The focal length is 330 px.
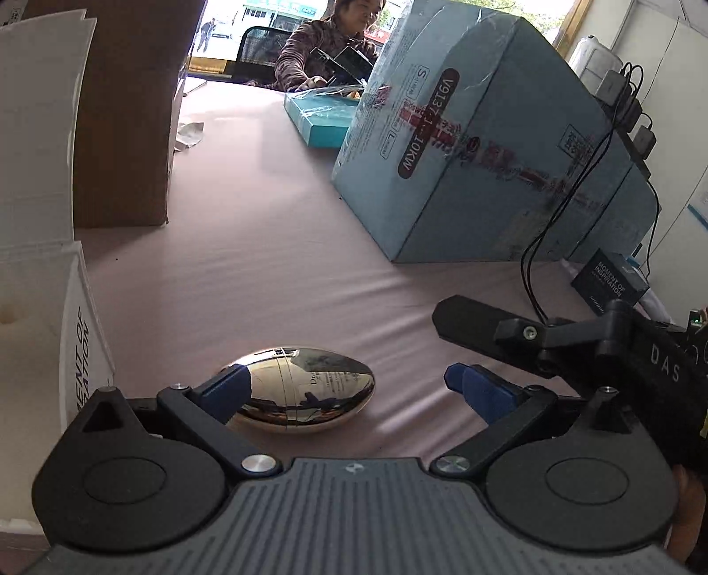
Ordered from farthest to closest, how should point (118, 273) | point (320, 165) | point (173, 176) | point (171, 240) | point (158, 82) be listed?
point (320, 165), point (173, 176), point (171, 240), point (118, 273), point (158, 82)

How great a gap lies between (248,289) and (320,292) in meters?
0.060

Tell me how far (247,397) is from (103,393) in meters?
0.065

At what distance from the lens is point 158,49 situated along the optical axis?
0.145 meters

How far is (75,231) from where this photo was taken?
0.674ft

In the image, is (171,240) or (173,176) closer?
(171,240)

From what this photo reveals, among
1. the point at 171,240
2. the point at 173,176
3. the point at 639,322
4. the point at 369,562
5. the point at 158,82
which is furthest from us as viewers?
the point at 173,176

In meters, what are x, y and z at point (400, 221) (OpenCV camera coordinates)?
(0.045, -0.066, 0.323)

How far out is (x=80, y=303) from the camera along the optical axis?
0.102m

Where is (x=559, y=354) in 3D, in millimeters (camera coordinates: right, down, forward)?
(70, 23, 96)

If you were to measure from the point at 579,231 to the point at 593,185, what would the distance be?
0.132 metres

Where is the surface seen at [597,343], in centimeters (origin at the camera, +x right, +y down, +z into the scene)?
(7.3, 1.6, 8.0)

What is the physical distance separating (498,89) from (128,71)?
285 millimetres

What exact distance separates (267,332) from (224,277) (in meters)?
0.060

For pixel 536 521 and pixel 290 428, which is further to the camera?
pixel 290 428

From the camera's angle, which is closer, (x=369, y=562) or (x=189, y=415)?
(x=369, y=562)

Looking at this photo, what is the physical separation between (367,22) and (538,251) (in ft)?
3.443

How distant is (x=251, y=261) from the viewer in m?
0.268

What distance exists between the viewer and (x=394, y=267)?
0.339 m

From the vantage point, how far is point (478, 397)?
0.122 metres

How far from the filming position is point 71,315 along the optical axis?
3.50 inches

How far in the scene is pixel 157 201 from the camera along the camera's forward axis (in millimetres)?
235

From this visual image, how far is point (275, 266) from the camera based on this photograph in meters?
0.273
